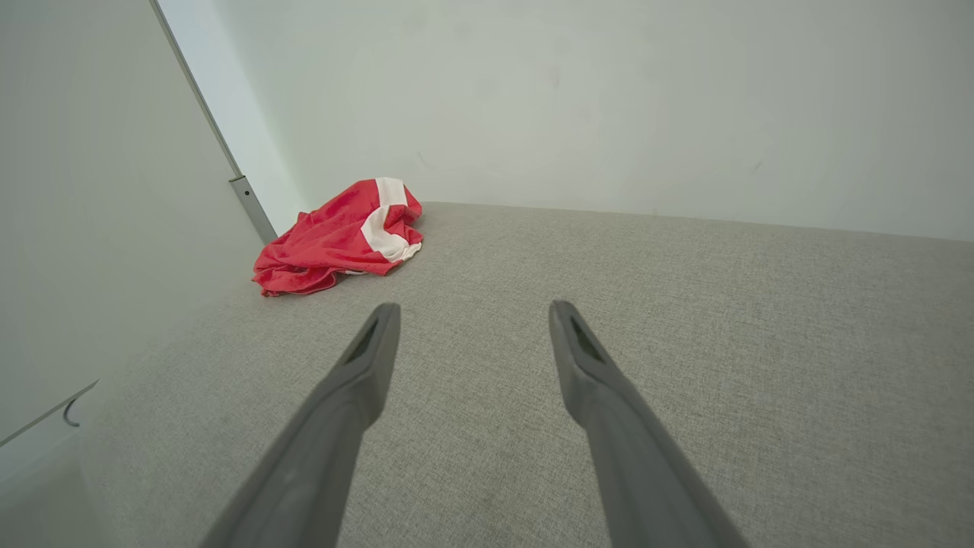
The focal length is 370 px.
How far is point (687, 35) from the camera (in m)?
0.440
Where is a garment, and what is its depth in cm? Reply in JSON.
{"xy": [350, 238], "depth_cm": 41.6}
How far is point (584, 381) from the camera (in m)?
0.083
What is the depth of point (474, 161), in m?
0.706
